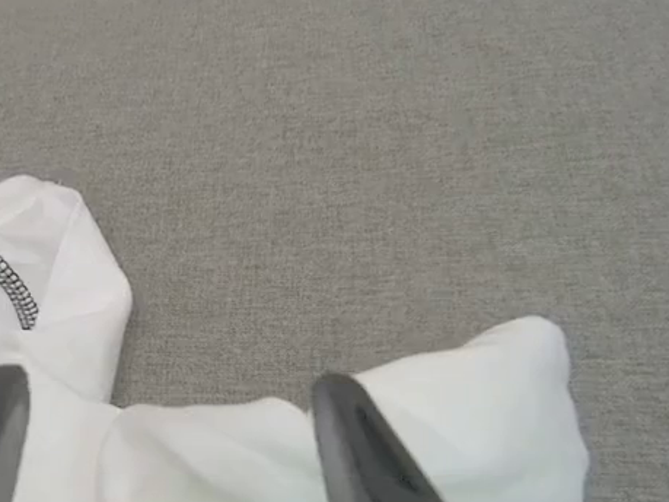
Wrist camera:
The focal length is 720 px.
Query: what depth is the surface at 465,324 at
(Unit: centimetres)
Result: roughly 22.3 centimetres
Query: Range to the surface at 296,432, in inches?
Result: roughly 5.6 inches
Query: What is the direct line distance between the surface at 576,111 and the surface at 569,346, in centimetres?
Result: roughly 9.6 centimetres
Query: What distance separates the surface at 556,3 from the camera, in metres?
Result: roughly 0.321 metres
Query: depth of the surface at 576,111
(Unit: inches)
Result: roughly 10.9 inches
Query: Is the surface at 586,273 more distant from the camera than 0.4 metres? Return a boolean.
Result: false
